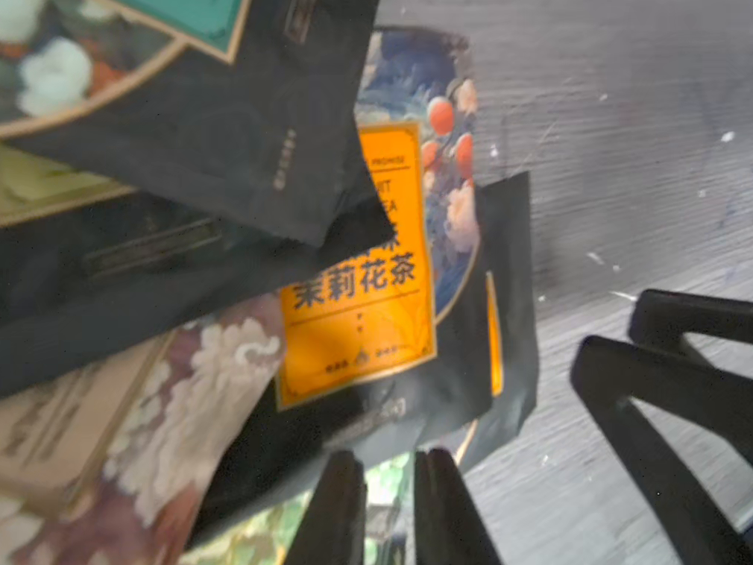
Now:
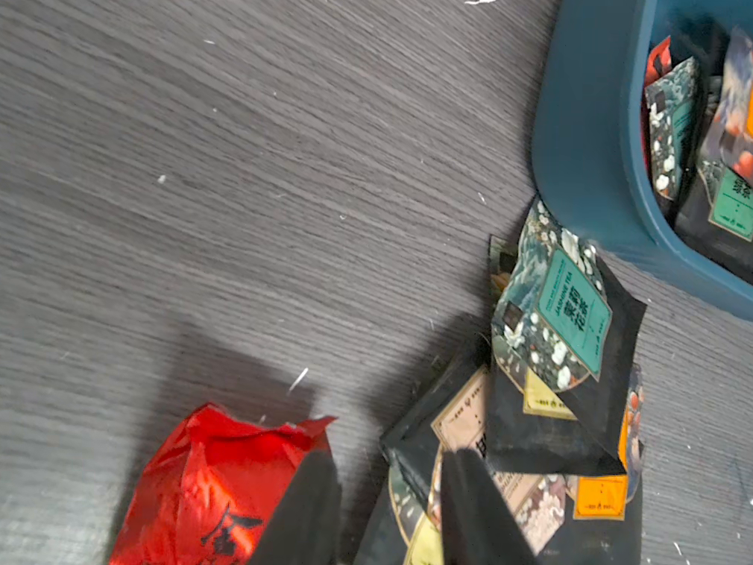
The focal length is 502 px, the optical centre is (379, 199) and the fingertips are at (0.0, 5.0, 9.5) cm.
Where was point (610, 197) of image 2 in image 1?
out of view
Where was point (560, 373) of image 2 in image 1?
[32, 68]
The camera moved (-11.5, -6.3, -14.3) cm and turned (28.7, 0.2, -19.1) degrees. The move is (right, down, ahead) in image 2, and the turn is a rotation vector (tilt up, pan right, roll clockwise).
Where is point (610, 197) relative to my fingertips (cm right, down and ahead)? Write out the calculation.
Same point in image 1: out of view, so can't triangulate
Depth by eye ≈ 19.3 cm
Right of the camera = (x − centre x) × depth / focal length = (610 − 379) × 19.3 / 502 = 8.9 cm
Down from the camera = (y − centre y) × depth / focal length = (197 − 199) × 19.3 / 502 = -0.1 cm
From the fingertips = (right, down, depth) − fingertips = (8.9, -0.1, 19.3) − (0.0, 5.0, 9.5) = (8.9, -5.1, 9.8) cm
Between the fingers? no
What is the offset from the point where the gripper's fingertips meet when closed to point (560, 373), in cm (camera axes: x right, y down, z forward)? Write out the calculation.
Same point in image 1: (32, 68)
Lens distortion: small
Corrected for the turn = (32, 68) rotated by (-28.7, -0.2, 19.1) degrees = (67, 217)
Parallax in x = 67 − 560 = -493 px
Pixels from centre = 67 − 379 = -312 px
Depth = (focal length × move right − pixels from centre × move ahead) / parallax = (502 × (-11.5) − (-312) × (-14.3)) / (-493) = (-5773 − 4461.6) / (-493) = -10234.6 / (-493) = 20.8 cm
Right of the camera ≈ 7.5 cm
Down from the camera ≈ 6.7 cm
From the fingertips = (right, down, depth) − fingertips = (7.5, 6.7, 20.8) − (0.0, 5.0, 9.5) = (7.5, 1.7, 11.3) cm
Between the fingers? no
